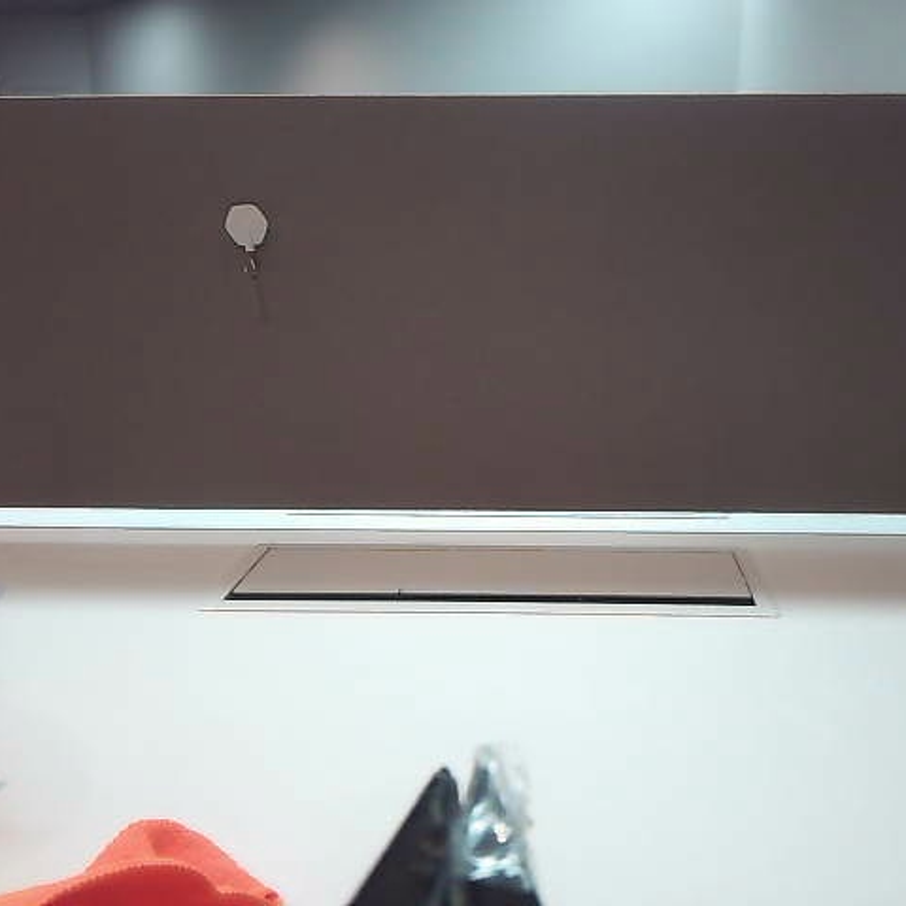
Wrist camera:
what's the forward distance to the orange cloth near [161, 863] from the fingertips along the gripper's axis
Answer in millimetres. Looks like 101 mm.
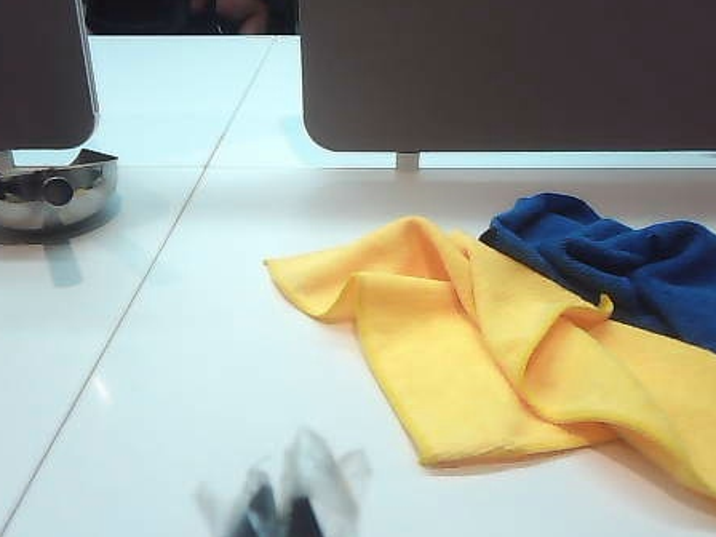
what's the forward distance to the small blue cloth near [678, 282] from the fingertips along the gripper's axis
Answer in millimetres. Looks like 321 mm.
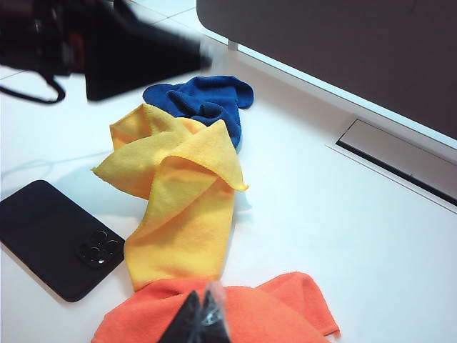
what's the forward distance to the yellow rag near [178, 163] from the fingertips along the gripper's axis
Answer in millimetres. Looks like 232 mm.
